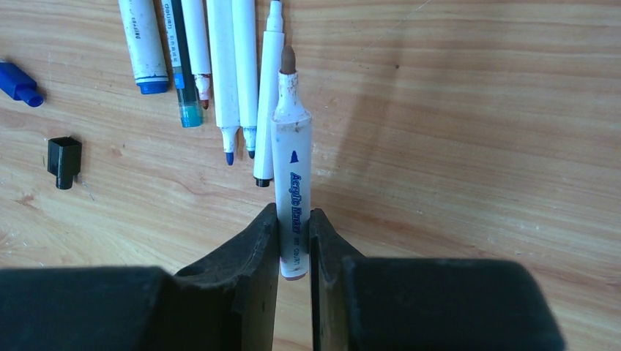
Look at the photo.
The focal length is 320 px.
further back: the white pen near (272, 34) or the black cap near (63, 146): the black cap
range the white pen near (272, 34) to the black cap near (63, 146): 153 millimeters
the black cap near (63, 146) maximum length: 34 millimeters
